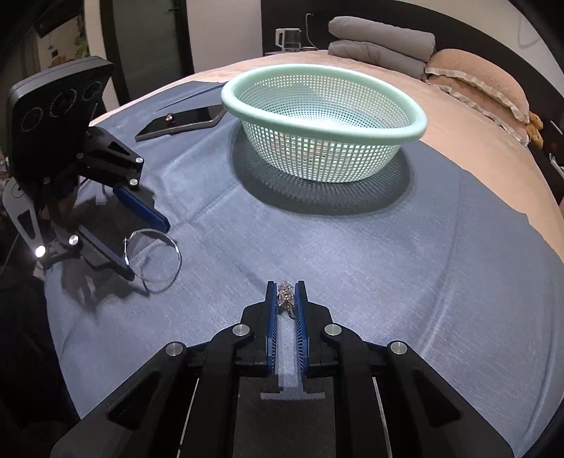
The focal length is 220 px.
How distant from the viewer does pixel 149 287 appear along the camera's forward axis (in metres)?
0.14

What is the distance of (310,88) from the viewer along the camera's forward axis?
0.25 m

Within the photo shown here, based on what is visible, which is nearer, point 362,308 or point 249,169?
point 362,308

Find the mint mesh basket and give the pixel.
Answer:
(416, 130)

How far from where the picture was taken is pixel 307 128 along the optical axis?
12.4 centimetres

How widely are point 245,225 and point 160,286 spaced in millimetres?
82

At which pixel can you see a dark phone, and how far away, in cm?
(179, 122), 28.4 cm

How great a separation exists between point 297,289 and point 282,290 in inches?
0.58

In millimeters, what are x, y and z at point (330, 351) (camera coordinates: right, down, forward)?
(18, 43, 71)

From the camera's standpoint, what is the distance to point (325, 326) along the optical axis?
0.266ft

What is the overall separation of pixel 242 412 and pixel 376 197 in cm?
19.9

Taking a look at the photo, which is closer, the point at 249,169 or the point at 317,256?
the point at 317,256

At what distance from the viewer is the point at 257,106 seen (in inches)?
8.85

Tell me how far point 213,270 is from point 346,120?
0.25m

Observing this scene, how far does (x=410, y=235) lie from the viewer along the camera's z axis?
0.16 meters

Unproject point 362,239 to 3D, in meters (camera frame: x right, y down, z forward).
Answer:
(0.062, 0.003, 0.161)

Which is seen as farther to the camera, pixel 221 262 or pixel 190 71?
pixel 190 71

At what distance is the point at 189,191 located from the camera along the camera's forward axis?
0.19m

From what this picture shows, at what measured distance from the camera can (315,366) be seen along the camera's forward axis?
0.07m
